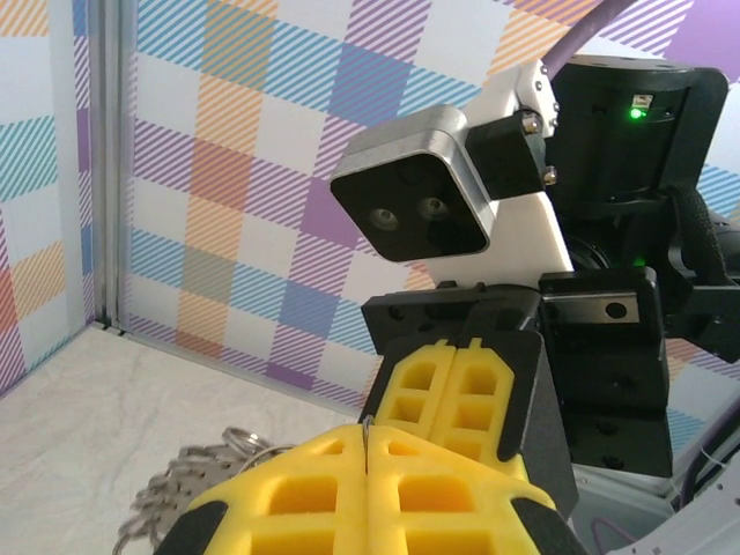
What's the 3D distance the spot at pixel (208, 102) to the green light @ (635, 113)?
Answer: 56.7 centimetres
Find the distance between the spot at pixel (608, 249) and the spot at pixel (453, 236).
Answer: 10.9 centimetres
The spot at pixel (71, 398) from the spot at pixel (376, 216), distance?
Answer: 65.1 centimetres
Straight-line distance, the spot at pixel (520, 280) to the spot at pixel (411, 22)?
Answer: 47.1 centimetres
